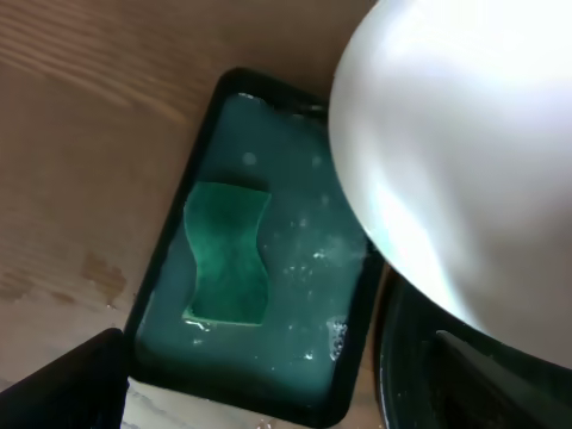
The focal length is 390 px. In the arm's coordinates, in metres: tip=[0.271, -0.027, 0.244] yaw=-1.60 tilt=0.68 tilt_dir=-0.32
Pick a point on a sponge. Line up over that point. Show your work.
Sponge: pixel (227, 253)
Going straight down, the gripper lands at: (211, 308)
Offset right in the picture ≈ 0.011 m
Offset up in the picture ≈ 0.045 m
Picture right, in the arm's axes = (cos(yaw), sin(yaw)) = (cos(-1.60), sin(-1.60)) = (-0.029, -1.000)
Picture up, in the arm's axes = (-sin(yaw), cos(yaw)) = (1.000, -0.029)
Move = offset right · picture right + offset up · picture up = 0.011 · (-0.029, -1.000) + 0.045 · (1.000, -0.029) = (0.045, -0.012) m
Target = tip + move = (0.271, -0.027) + (0.045, -0.012) = (0.316, -0.039) m
Length of the move = √(0.045² + (-0.012)²) = 0.047 m
Lined up to begin with (within 0.02 m)? 0.047 ≥ 0.02, so no
